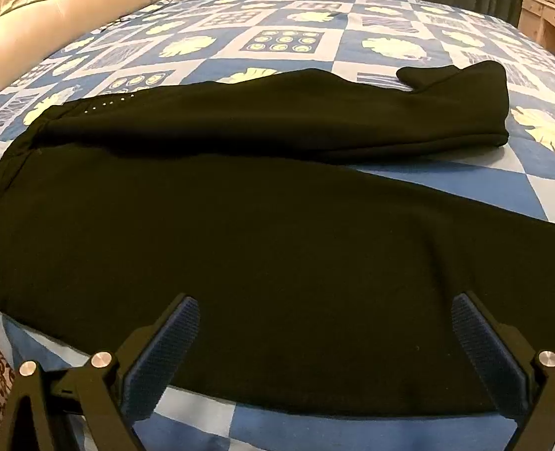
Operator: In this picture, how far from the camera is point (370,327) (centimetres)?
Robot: 15.3 centimetres.
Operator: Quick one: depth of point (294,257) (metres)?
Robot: 0.188 metres, roughly.
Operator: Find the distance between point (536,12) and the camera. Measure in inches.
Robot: About 52.9 inches from the camera.
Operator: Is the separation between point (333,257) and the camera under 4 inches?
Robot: nope
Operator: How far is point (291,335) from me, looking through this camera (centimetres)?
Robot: Estimated at 15.5 centimetres.
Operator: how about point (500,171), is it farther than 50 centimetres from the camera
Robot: nope
